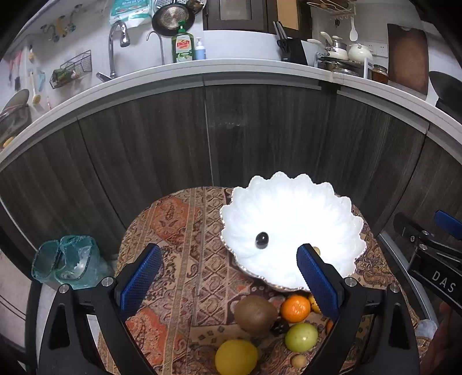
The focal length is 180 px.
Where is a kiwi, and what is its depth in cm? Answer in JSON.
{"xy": [255, 314], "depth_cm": 19.8}
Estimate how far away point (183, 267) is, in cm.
30.3
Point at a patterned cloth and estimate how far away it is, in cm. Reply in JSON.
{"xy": [179, 231], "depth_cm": 37.0}
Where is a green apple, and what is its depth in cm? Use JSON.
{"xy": [301, 337], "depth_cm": 16.7}
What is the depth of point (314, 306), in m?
0.21
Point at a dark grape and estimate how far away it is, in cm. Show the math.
Position in the image: (262, 240)
Edges: (261, 249), (262, 231)
Apparent span = √((262 − 261)² + (249 − 231)²) = 18 px
True span ≈ 3.4 cm
Depth = focal length × true span / apparent span = 180 × 3.4 / 18 = 34.0 cm
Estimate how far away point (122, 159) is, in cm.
47.7
